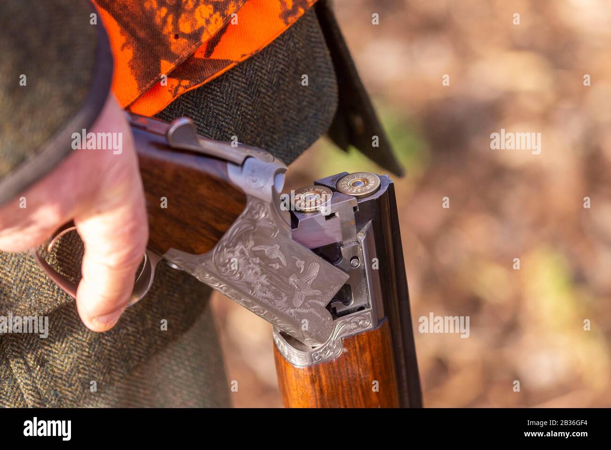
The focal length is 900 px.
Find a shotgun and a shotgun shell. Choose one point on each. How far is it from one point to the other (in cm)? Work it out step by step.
Shotgun: pixel (283, 260), depth ≈ 42.4 cm
Shotgun shell: pixel (358, 184), depth ≈ 45.0 cm
Difference across the image ≈ 5.2 cm
Depth difference = 45.0 - 42.4 = 2.6 cm
Total distance = √(difference across the image² + depth difference²) = √(5.2² + 2.6²) = 5.8 cm
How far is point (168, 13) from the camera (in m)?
0.433
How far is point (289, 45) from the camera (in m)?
0.490
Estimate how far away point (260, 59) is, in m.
0.477
